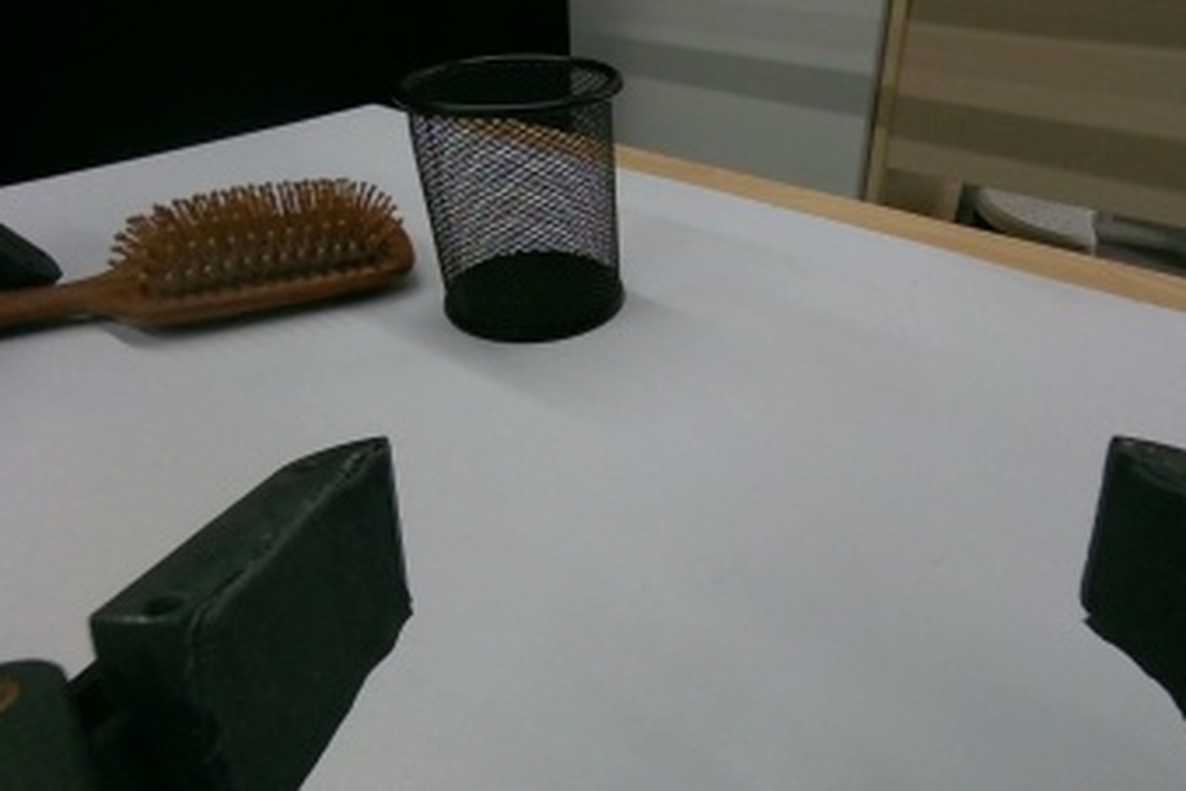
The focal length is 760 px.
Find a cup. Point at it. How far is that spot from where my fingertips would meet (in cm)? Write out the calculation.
Where the fingertips would meet: pixel (736, 463), depth ≈ 11.2 cm
Cup: pixel (516, 194), depth ≈ 29.2 cm
Forward = object depth - fingertip depth = 29.2 - 11.2 = 18.0 cm
Right of the fingertips ≈ -7.1 cm
Down from the fingertips ≈ -9.3 cm
Straight-line distance = √(forward² + right² + down²) = √(18.0² + (-7.1)² + (-9.3)²) = 21.5 cm
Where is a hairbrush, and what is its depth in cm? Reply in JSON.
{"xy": [253, 239], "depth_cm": 34.2}
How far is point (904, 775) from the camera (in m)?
0.17
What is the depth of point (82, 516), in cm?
23.7
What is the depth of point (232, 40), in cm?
130.8
